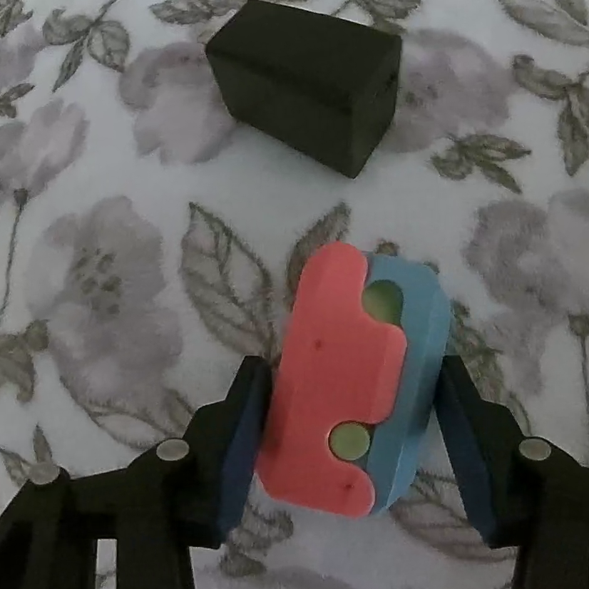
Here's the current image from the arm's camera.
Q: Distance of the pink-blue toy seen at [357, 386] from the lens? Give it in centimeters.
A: About 10 cm.
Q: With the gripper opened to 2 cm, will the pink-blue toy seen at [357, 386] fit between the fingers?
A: Nope.
